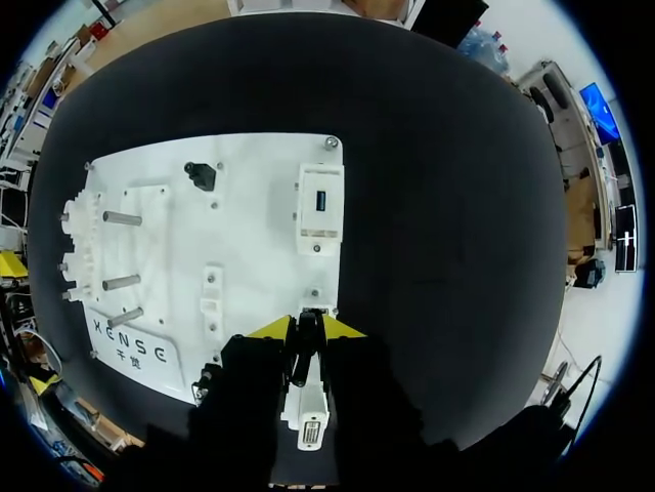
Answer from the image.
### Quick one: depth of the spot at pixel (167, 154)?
approximately 148 millimetres

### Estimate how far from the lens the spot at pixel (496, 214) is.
approximately 168 millimetres

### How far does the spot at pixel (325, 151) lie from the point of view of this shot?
approximately 155 millimetres

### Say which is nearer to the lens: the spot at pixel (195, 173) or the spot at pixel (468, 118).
the spot at pixel (195, 173)

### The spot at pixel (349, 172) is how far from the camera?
approximately 161 millimetres

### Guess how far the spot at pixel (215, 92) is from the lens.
approximately 157 millimetres

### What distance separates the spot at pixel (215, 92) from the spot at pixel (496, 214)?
approximately 310 millimetres

